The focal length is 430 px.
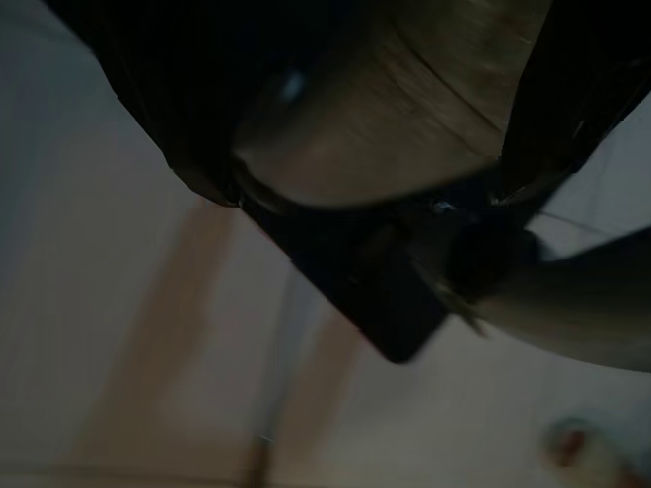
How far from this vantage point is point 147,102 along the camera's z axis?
7.4 cm

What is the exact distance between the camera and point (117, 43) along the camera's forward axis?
65 millimetres

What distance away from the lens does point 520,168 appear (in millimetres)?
95

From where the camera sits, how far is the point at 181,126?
0.256 feet

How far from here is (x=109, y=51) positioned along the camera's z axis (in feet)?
0.217

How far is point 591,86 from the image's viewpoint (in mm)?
71

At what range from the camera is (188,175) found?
0.304 feet

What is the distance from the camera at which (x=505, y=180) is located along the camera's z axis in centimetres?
10.4
